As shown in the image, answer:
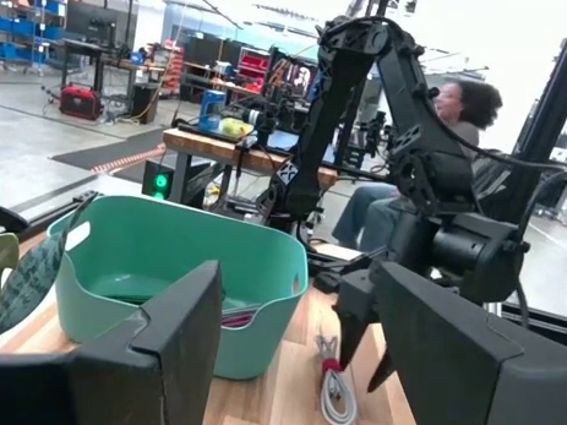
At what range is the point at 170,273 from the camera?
569 millimetres

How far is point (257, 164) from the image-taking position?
1.686m

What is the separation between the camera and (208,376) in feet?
0.303

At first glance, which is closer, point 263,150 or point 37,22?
point 263,150

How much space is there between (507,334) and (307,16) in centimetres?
525.5

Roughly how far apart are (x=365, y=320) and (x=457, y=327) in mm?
385

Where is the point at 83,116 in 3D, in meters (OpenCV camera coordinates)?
(-2.517, -1.204, 4.906)

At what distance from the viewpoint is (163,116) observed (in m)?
5.510

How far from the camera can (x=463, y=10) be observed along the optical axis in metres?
4.392

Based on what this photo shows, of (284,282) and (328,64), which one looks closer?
(284,282)

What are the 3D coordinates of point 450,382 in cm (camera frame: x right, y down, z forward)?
(3.0, 3.1, 7.3)

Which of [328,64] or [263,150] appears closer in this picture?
[328,64]

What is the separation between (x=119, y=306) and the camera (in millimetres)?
386

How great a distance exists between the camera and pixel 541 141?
0.613 meters

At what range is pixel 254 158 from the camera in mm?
1684

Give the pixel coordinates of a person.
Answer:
[454,118]

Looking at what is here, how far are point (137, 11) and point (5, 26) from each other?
5.322 feet

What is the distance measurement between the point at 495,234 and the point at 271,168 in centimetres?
132.1

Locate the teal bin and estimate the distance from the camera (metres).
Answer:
(168, 244), 0.557 metres
